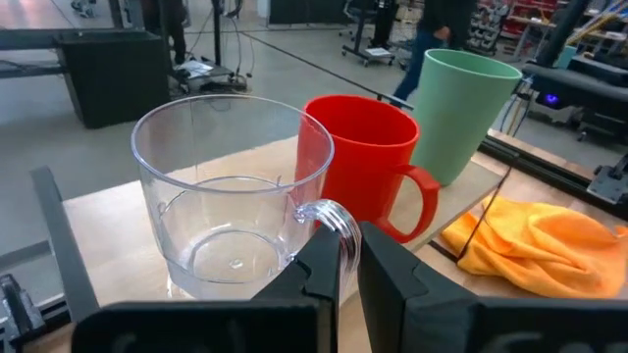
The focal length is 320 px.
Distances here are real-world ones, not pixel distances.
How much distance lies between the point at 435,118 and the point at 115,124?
2381mm

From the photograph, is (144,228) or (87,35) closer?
(144,228)

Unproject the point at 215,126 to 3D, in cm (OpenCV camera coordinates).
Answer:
(-4.9, -2.6, 15.2)

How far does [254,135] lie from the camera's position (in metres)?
0.158

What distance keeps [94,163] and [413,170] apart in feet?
6.690

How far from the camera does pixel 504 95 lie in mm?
277

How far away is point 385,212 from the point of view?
0.768 feet

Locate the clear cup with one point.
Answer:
[231,211]

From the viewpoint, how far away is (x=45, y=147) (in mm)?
1824

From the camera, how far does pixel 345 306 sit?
34.3 centimetres

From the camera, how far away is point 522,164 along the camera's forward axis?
75.9 cm

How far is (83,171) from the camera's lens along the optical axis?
1.703 meters

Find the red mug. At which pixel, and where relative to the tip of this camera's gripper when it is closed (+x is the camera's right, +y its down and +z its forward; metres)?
(362, 162), offset (0.018, -0.030, 0.089)

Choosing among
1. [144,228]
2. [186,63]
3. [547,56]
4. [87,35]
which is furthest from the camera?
[186,63]

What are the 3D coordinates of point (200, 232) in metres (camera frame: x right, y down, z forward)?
(-0.044, 0.020, 0.121)

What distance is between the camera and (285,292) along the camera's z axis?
60 millimetres

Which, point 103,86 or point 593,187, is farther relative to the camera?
point 103,86

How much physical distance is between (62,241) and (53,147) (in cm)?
215.5

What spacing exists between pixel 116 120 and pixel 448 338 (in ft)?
8.248
